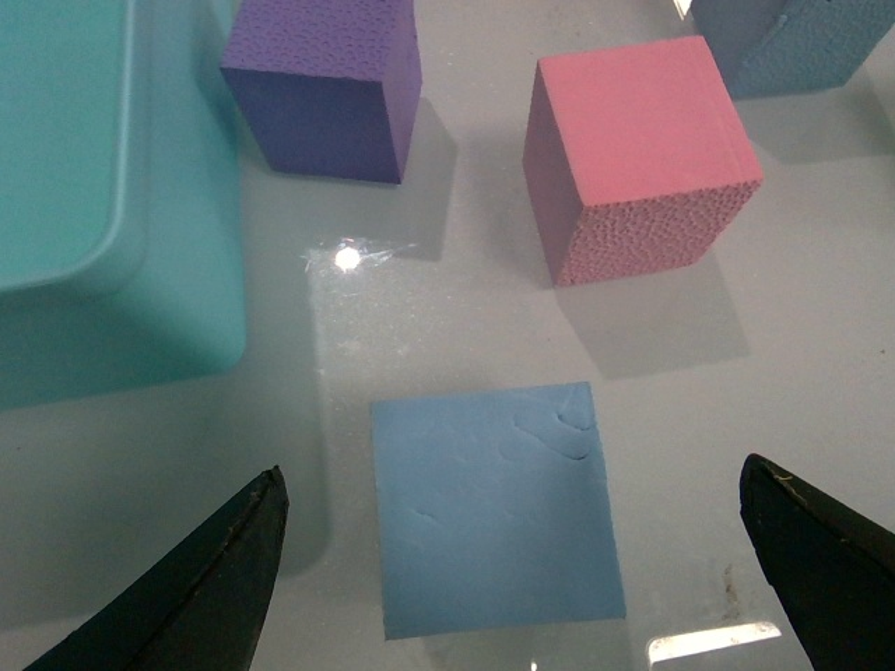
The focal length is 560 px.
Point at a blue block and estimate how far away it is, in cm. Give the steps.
Pixel: (495, 520)
Edge pixels: (484, 393), (505, 626)
Span in pixels = sqrt((505 - 484)^2 + (626 - 393)^2) = 234 px
Actual span ≈ 5.8 cm
Distance from the camera = focal length * actual span / span in pixels = 560 * 5.8 / 234 = 13.9 cm
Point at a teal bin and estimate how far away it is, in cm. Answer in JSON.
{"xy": [122, 248], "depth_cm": 12.8}
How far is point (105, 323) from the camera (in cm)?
15.0
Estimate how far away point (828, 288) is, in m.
0.234
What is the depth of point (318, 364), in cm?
22.8
